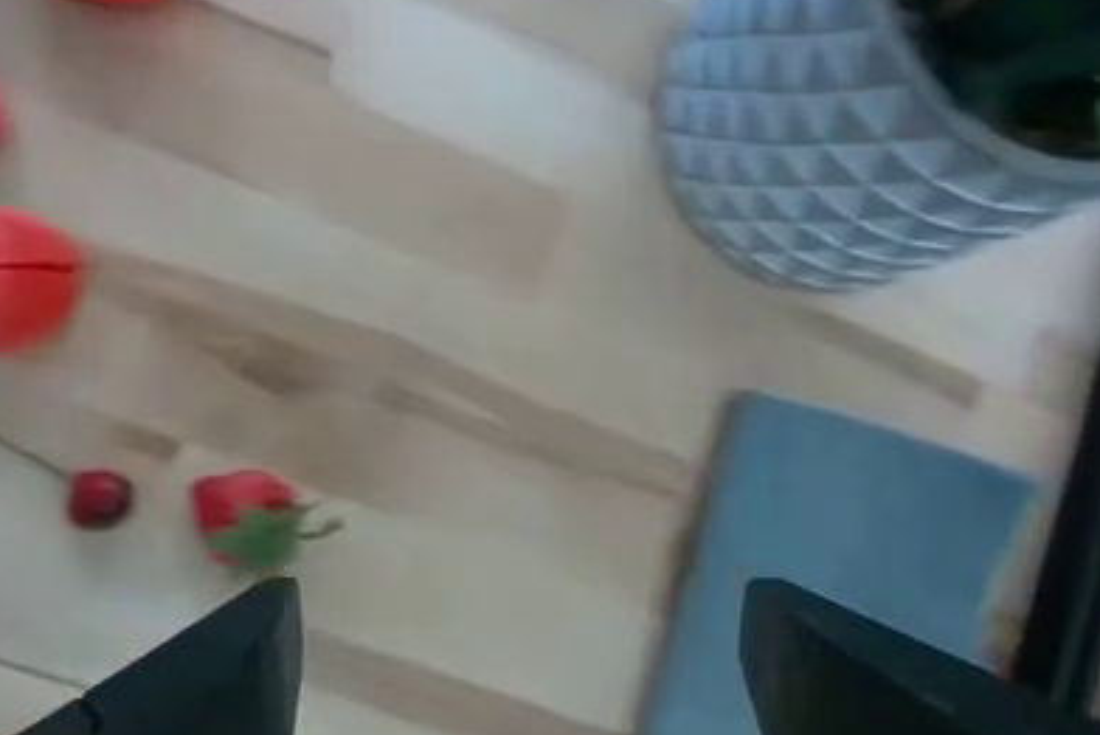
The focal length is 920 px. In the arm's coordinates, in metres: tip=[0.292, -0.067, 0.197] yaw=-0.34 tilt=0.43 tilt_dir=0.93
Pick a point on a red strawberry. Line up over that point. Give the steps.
Red strawberry: pixel (248, 508)
Going straight down, the gripper lands at: (406, 546)
Error right in the image ≈ -0.050 m
Error up in the image ≈ 0.013 m
Image right, in the arm's axes = (cos(yaw), sin(yaw)) = (cos(-0.34), sin(-0.34)) = (0.943, -0.333)
Image up, in the arm's axes = (-sin(yaw), cos(yaw)) = (0.333, 0.943)
Move = error right × image right + error up × image up = -0.050 × (0.943, -0.333) + 0.013 × (0.333, 0.943) = (-0.043, 0.029) m
Goal = tip + move = (0.292, -0.067) + (-0.043, 0.029) = (0.249, -0.038) m
Distance to move = √((-0.043)² + 0.029²) = 0.052 m
Lined up before moving (within 0.02 m)? 0.052 ≥ 0.02, so no
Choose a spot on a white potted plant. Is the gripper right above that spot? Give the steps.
White potted plant: pixel (910, 99)
Going straight down, the gripper lands at: (406, 546)
Error right in the image ≈ 0.114 m
Error up in the image ≈ 0.115 m
Image right, in the arm's axes = (cos(yaw), sin(yaw)) = (cos(-0.34), sin(-0.34)) = (0.943, -0.333)
Image up, in the arm's axes = (-sin(yaw), cos(yaw)) = (0.333, 0.943)
Move = error right × image right + error up × image up = 0.114 × (0.943, -0.333) + 0.115 × (0.333, 0.943) = (0.146, 0.070) m
Goal = tip + move = (0.292, -0.067) + (0.146, 0.070) = (0.438, 0.003) m
Distance to move = √(0.146² + 0.070²) = 0.162 m
Lined up (within 0.02 m)? 0.162 ≥ 0.02, so no
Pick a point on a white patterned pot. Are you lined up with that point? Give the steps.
White patterned pot: pixel (842, 181)
Going straight down, the gripper lands at: (406, 546)
Error right in the image ≈ 0.119 m
Error up in the image ≈ 0.108 m
Image right, in the arm's axes = (cos(yaw), sin(yaw)) = (cos(-0.34), sin(-0.34)) = (0.943, -0.333)
Image up, in the arm's axes = (-sin(yaw), cos(yaw)) = (0.333, 0.943)
Move = error right × image right + error up × image up = 0.119 × (0.943, -0.333) + 0.108 × (0.333, 0.943) = (0.148, 0.062) m
Goal = tip + move = (0.292, -0.067) + (0.148, 0.062) = (0.440, -0.005) m
Distance to move = √(0.148² + 0.062²) = 0.160 m
Lined up (within 0.02 m)? 0.160 ≥ 0.02, so no
